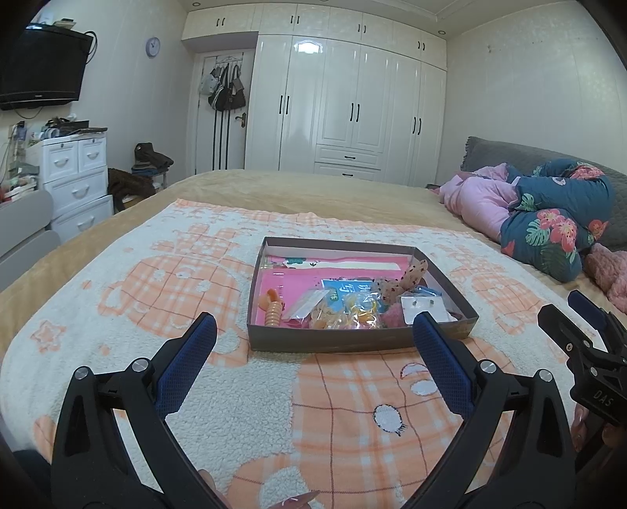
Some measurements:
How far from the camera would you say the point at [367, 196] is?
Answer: Roughly 44.1 in
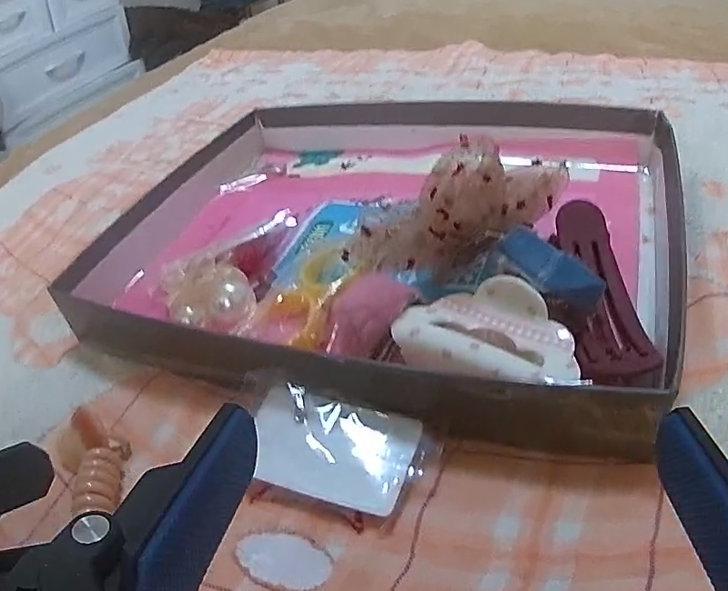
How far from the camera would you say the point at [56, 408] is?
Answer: Roughly 9.6 in
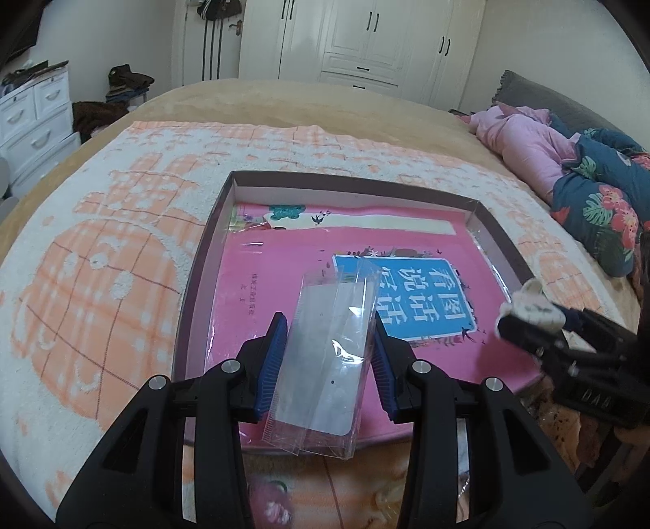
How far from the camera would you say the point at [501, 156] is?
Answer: Roughly 28.4 in
